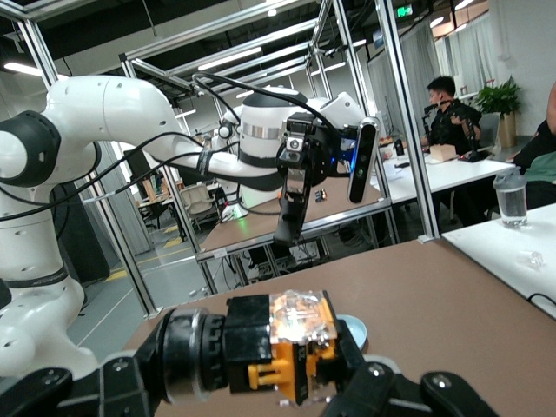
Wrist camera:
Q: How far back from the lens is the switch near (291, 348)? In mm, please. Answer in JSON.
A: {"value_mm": 115}
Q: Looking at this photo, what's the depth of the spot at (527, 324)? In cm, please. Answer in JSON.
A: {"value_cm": 72.5}
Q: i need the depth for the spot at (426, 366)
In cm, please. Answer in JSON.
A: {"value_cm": 69.7}
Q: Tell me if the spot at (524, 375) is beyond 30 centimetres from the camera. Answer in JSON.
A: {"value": true}
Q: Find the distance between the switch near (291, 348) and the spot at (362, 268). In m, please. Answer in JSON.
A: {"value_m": 1.148}
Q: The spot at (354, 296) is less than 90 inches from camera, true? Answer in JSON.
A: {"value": true}
